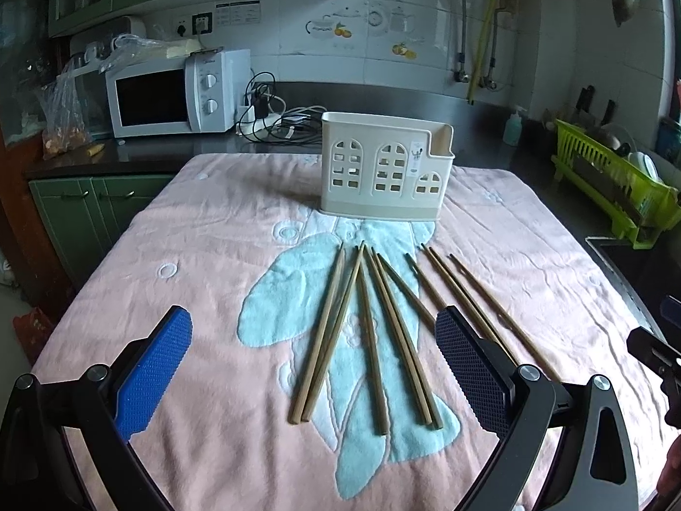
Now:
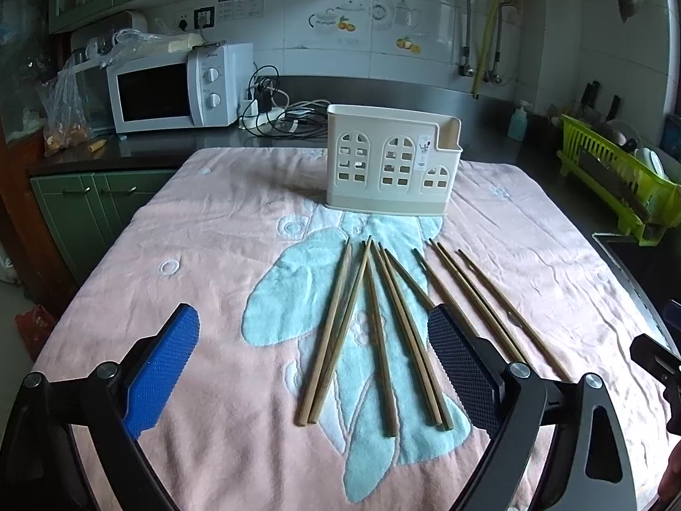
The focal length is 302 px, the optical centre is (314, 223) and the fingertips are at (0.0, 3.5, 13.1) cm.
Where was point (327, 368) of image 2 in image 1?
[320, 368]
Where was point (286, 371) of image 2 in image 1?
[280, 371]
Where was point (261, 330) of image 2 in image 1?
[256, 331]
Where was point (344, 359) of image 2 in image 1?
[336, 360]
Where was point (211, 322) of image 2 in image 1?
[207, 323]
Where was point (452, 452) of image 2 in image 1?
[442, 450]
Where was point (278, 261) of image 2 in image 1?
[273, 265]
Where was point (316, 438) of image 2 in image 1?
[309, 436]
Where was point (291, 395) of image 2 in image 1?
[284, 394]
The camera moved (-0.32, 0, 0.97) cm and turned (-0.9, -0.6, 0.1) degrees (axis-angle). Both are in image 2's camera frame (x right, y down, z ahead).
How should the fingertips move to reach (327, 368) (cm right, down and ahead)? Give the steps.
In image 1: (320, 368)
Lens distortion: small
Without the rotation = (320, 368) rotated by (0.9, 0.6, -0.1) degrees = (323, 362)
Disparity in y = 362 - 368 = -6 px, too small to triangulate
Depth ≈ 23.0 cm
Right of the camera ≈ 1.1 cm
Down from the camera ≈ 12.1 cm
Offset = (right, down, depth) - fingertips = (1.1, 12.1, 23.0) - (0.0, 3.5, 13.1) = (1.1, 8.6, 9.9) cm
Between the fingers? no
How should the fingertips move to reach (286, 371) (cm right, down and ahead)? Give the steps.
In image 1: (280, 371)
Lens distortion: too large to triangulate
Depth ≈ 23.3 cm
Right of the camera ≈ -2.4 cm
Down from the camera ≈ 12.6 cm
Offset = (right, down, depth) - fingertips = (-2.4, 12.6, 23.3) - (0.0, 3.5, 13.1) = (-2.4, 9.1, 10.2) cm
Between the fingers? no
